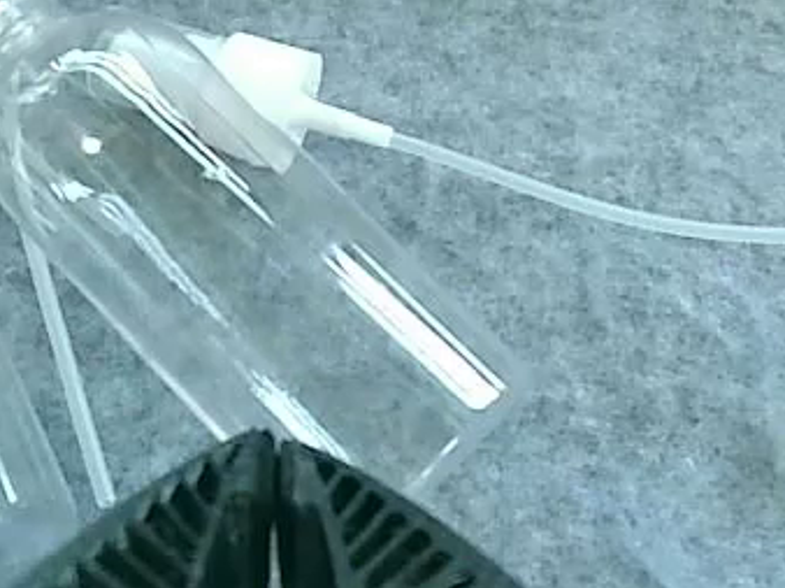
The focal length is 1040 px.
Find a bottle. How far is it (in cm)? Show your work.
Position in the image: (212, 240)
Opposite edges: (103, 312), (289, 137)
Span in pixels = sqrt((289 - 103)**2 + (312 - 137)**2) = 255 px
True span ~ 5.0 cm
Depth = focal length * true span / span in pixels = 1040 * 5.0 / 255 = 20.4 cm
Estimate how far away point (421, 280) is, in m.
0.20
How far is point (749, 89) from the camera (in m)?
0.23
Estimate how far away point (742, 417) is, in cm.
19.4
